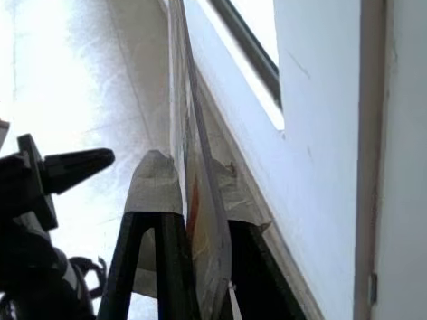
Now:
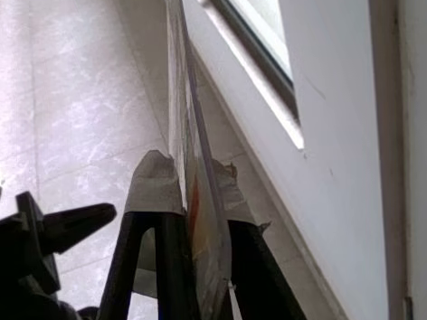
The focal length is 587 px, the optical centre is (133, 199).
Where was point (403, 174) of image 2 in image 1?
[378, 153]
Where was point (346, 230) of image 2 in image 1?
[318, 208]
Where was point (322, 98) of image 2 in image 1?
[306, 77]
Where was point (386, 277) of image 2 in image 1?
[354, 254]
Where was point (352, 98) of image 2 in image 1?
[336, 76]
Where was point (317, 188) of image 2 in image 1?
[292, 168]
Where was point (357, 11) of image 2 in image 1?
out of view
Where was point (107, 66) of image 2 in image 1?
[88, 43]
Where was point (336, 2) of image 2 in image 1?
out of view
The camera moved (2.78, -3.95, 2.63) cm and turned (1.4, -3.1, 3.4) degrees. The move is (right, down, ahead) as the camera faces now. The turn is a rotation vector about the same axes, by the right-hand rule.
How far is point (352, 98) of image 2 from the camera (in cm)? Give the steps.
Match in image 1: (336, 76)
Lens distortion: small
With the camera's turn undone = (336, 76) rotated by (-1.4, 3.1, -3.4) degrees = (364, 76)
Parallax in y = 76 - 98 = -22 px
Pixels from centre = 76 - 199 = -123 px
Depth = (focal length * move down - pixels from centre * move ahead) / parallax = (587 * (-3.95) - (-123) * 2.63) / (-22) = (-2318.65 - (-323.49)) / (-22) = -1995.16 / (-22) = 90.7 cm
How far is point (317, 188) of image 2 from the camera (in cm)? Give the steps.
Match in image 1: (292, 168)
Lens distortion: small
With the camera's turn undone = (292, 168) rotated by (-1.4, 3.1, -3.4) degrees = (325, 172)
Parallax in y = 172 - 188 = -16 px
Pixels from centre = 172 - 199 = -27 px
Depth = (focal length * move down - pixels from centre * move ahead) / parallax = (587 * (-3.95) - (-27) * 2.63) / (-16) = (-2318.65 - (-71.01)) / (-16) = -2247.64 / (-16) = 140.5 cm
